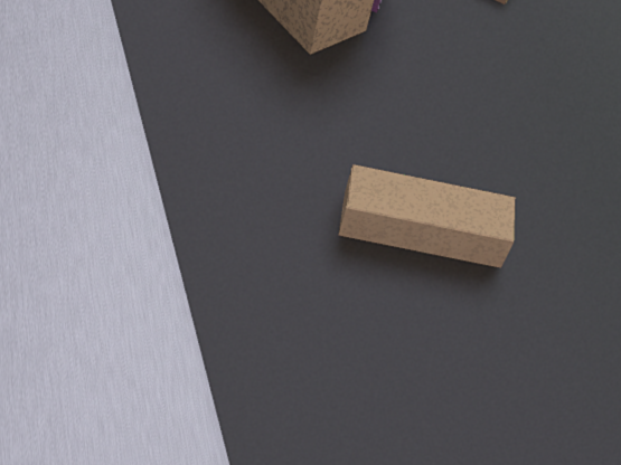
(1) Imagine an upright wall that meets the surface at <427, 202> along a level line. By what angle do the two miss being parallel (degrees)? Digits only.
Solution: 90
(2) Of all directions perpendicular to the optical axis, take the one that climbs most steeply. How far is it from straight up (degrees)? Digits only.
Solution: 52
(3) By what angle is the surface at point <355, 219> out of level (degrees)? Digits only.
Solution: 90
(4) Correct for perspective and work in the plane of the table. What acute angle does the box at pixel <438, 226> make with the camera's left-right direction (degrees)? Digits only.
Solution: 8
